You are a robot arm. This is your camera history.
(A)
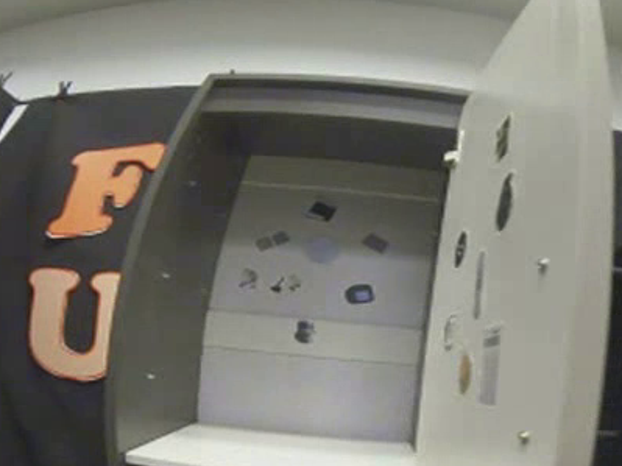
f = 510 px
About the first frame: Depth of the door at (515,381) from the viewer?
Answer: That's 21.8 centimeters.
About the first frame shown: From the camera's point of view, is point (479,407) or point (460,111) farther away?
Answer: Point (460,111) is the farther one.
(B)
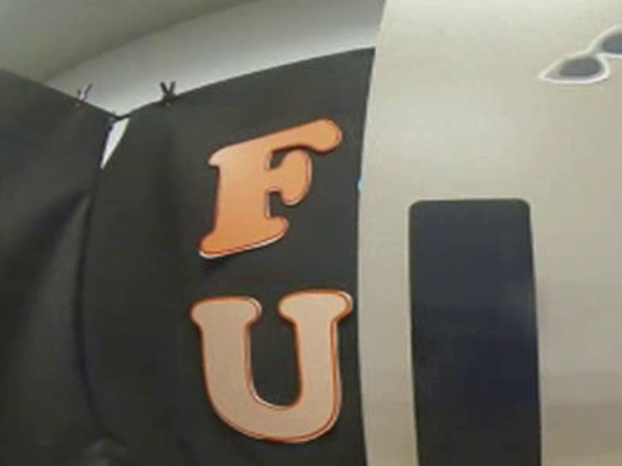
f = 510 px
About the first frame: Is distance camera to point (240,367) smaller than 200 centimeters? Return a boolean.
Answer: True
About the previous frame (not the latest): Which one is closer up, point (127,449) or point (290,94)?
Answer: Point (127,449) is closest.
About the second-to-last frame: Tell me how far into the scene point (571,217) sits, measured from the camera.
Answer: It's roughly 19.0 centimeters from the lens.
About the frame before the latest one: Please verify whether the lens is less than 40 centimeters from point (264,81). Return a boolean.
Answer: False
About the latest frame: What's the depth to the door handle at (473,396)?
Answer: It's about 11.2 centimeters away.
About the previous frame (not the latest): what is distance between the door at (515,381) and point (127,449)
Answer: That's roughly 51.3 centimeters.
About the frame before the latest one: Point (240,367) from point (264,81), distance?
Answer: My estimate is 52.5 centimeters.
